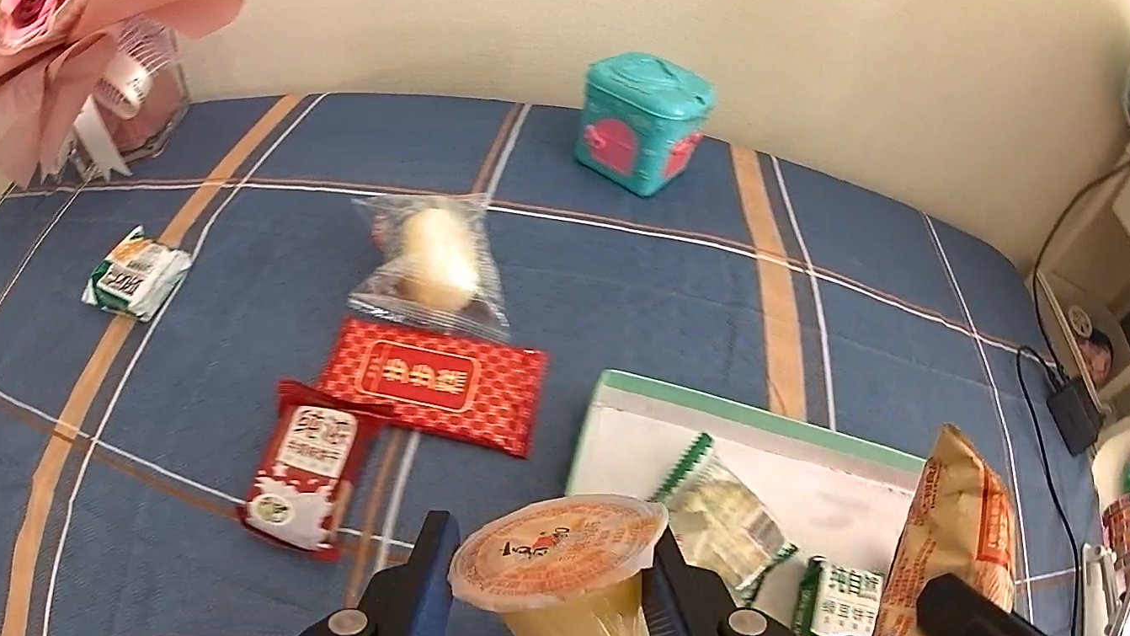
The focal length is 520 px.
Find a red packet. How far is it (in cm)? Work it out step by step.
Position in the image: (456, 387)
Endpoints: (328, 362), (535, 405)
Size in the image = √((535 − 328)² + (405 − 362)²) = 211 px
Real size ≈ 11.1 cm
Distance from the camera = focal length × real size ÷ size in the image = 520 × 11.1 ÷ 211 = 27.4 cm
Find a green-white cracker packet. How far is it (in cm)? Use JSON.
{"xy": [138, 272], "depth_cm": 25.8}
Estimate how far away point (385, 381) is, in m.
0.255
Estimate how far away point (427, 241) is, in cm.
25.1
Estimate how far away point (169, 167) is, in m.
0.347
